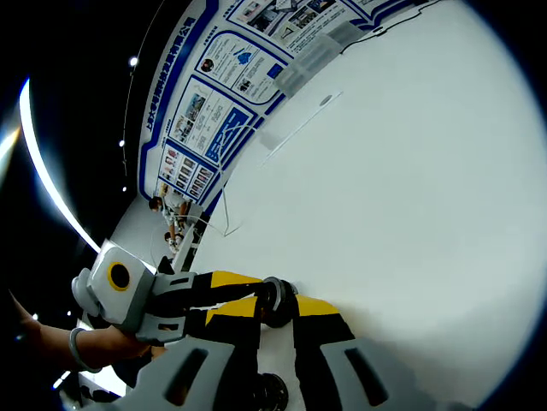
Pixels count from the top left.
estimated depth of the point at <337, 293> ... 4.3 in.
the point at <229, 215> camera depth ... 19.4 in.
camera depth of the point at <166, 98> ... 72.0 in.
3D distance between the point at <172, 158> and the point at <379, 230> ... 131.3 in.
